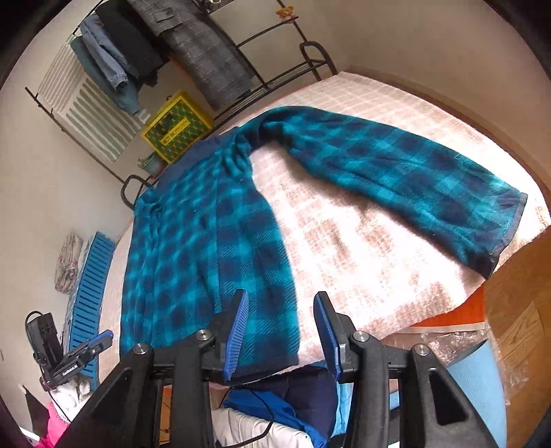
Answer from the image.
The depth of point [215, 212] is 33.3 cm.
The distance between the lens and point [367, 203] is 22.1 cm.
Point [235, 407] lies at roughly 38.3 cm from the camera.
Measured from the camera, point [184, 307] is 27.0 cm away.
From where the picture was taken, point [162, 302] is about 30.2 cm away.
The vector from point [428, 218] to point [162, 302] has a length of 38.5 cm.
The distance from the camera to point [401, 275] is 16.7 cm.
